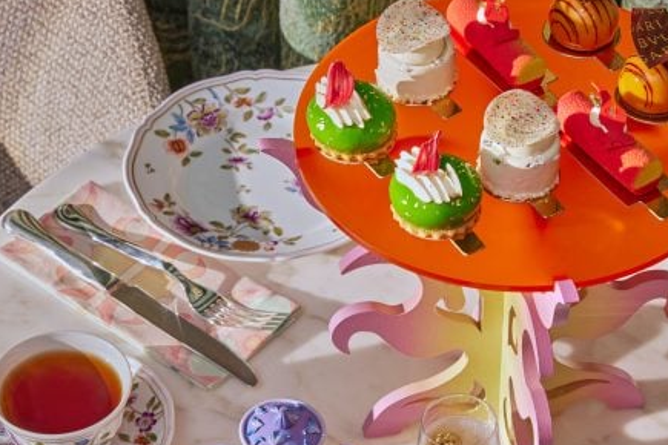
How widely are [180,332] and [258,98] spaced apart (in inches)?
15.9

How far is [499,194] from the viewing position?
150cm

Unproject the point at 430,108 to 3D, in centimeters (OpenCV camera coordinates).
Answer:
(10, -12, 162)

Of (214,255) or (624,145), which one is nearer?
(624,145)

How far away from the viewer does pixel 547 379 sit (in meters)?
1.65

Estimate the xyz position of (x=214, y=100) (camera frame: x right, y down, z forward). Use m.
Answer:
(-0.15, -0.16, 2.00)

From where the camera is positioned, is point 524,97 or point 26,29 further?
point 26,29

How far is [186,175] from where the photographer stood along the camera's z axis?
1909mm

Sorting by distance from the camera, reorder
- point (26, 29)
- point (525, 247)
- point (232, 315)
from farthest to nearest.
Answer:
1. point (26, 29)
2. point (232, 315)
3. point (525, 247)

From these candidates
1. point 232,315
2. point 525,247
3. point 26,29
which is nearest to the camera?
point 525,247

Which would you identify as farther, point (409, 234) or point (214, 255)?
point (214, 255)

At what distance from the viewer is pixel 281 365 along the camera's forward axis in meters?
1.72

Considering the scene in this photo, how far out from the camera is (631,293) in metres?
1.66

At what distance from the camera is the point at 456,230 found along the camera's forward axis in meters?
1.43

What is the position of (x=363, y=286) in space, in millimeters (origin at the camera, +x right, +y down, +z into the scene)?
(35, 75, 1820)

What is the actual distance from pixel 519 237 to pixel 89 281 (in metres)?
0.57

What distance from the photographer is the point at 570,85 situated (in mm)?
1643

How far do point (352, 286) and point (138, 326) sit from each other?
26 centimetres

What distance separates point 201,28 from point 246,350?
3.09 feet

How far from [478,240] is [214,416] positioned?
15.1 inches

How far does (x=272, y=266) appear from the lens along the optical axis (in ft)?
6.07

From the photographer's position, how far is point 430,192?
141 centimetres

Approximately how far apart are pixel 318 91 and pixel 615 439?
19.1 inches
